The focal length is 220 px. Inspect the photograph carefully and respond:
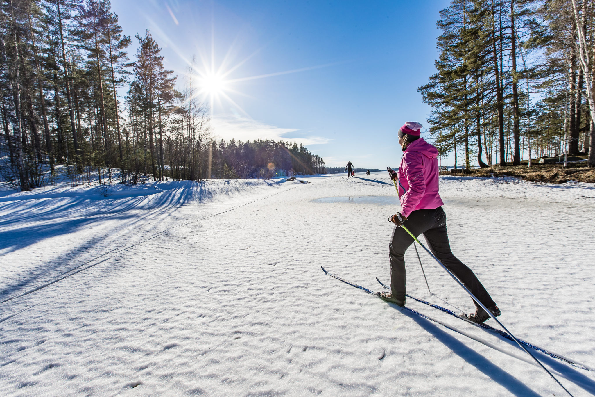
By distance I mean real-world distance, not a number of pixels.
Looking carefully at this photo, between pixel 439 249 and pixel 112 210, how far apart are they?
12985mm

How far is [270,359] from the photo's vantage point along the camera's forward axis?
2.04 meters

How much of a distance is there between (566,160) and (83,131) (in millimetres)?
46670

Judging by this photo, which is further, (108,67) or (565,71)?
(108,67)

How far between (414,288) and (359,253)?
4.90 feet

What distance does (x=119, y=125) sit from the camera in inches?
904

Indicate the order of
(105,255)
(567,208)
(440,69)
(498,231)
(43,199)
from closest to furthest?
(105,255) → (498,231) → (567,208) → (43,199) → (440,69)

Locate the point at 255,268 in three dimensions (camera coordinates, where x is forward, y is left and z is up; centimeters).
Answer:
(412, 79, -130)

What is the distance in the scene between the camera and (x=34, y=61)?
19016 mm

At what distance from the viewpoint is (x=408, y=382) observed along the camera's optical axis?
179cm

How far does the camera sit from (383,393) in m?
1.68

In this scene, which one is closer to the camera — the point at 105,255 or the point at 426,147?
the point at 426,147

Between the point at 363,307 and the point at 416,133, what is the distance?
2.24m

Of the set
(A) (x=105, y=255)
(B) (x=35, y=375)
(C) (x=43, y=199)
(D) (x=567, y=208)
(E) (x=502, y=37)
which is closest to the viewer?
(B) (x=35, y=375)

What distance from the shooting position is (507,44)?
1694cm

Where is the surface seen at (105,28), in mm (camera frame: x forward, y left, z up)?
(20484, 17789, 15654)

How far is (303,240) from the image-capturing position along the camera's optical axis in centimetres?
578

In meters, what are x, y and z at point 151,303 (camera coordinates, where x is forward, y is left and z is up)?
(3.00, 1.97, -1.42)

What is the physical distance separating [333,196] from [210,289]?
43.1ft

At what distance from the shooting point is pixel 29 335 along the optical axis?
7.95 feet

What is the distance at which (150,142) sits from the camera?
21172 mm

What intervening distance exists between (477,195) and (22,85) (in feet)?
96.4
